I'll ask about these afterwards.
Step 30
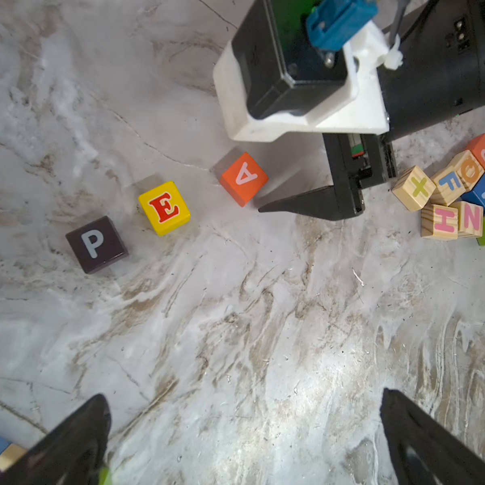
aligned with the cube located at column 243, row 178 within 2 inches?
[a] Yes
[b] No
a
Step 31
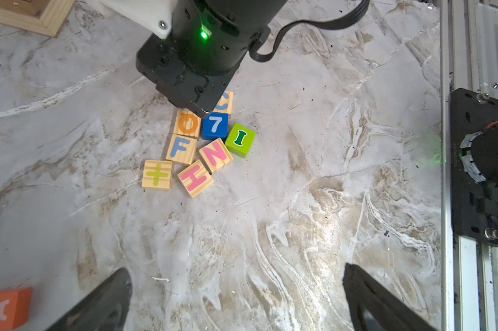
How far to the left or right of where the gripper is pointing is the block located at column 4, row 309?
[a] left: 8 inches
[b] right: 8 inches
a
